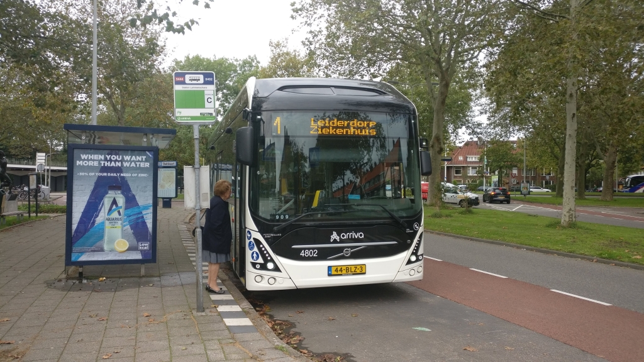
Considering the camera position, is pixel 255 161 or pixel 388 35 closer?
pixel 255 161

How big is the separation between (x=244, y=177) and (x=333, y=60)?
17894 mm

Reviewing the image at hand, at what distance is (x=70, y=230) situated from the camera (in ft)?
28.0

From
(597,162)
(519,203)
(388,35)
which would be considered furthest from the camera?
(597,162)

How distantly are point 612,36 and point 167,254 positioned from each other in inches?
463

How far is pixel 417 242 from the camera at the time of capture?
7.68 meters

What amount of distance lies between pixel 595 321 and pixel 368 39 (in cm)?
1778

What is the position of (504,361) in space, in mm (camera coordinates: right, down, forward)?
(1763, 1739, 5066)

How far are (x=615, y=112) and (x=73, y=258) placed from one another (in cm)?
1440

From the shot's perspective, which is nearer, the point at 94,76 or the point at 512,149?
the point at 94,76

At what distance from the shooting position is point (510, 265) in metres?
11.3

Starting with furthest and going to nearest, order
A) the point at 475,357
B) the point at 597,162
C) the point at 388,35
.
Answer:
the point at 597,162, the point at 388,35, the point at 475,357

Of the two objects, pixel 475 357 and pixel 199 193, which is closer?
pixel 475 357

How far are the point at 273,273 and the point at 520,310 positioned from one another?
3.43 m

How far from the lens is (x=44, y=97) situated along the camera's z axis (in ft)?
51.9

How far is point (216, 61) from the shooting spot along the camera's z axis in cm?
5469

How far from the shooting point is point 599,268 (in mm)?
10992

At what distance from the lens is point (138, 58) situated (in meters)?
16.8

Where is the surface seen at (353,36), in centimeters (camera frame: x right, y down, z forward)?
(138, -630, 2283)

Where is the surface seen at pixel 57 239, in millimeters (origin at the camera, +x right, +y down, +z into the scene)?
(-7339, 1614, 14570)

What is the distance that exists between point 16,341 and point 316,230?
12.0 feet

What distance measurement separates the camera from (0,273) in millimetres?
9156

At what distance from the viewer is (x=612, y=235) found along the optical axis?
16156 mm
